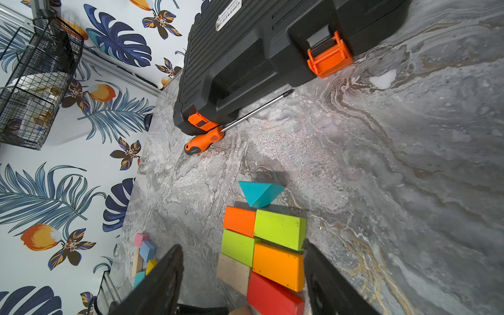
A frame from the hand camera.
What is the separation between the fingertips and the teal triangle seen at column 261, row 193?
roughly 116 millimeters
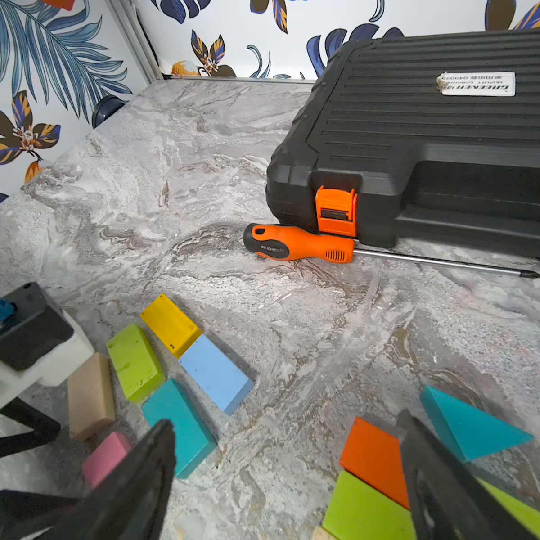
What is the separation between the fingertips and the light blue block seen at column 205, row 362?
roughly 169 millimeters
